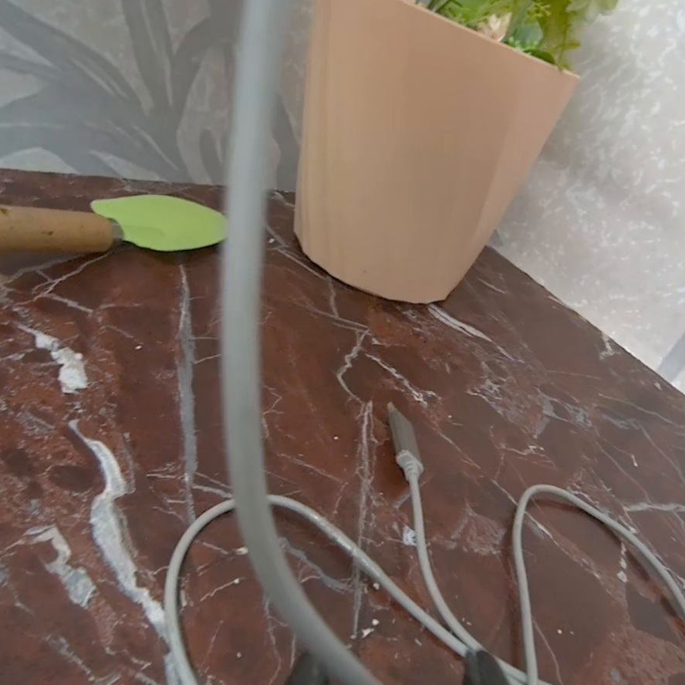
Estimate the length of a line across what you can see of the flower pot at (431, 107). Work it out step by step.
Actual size ≈ 17.9 cm
Edges: (335, 276), (450, 21)
Size in pixels = √((450 - 335)² + (276 - 21)²) = 280 px
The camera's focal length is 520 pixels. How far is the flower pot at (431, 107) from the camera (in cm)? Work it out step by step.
Distance from the camera = focal length · actual size / size in pixels = 520 · 17.9 / 280 = 33.2 cm
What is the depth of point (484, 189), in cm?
37.2
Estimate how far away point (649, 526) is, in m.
0.318
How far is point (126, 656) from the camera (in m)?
0.172
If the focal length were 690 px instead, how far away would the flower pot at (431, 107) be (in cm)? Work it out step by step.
Distance from the camera = focal length · actual size / size in pixels = 690 · 17.9 / 280 = 44.1 cm
